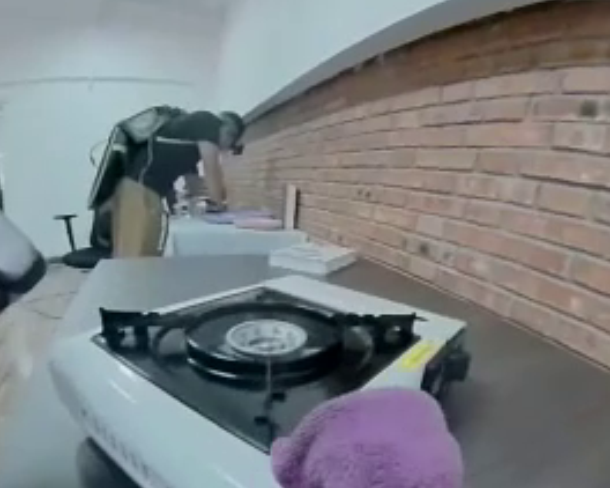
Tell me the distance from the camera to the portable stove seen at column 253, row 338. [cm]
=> About 29.7 centimetres
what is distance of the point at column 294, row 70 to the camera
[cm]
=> About 163.6 centimetres
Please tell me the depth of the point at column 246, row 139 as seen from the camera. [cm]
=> About 321.5 centimetres
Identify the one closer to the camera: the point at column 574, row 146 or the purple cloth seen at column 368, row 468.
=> The purple cloth seen at column 368, row 468
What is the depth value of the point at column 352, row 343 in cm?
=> About 29.0 centimetres
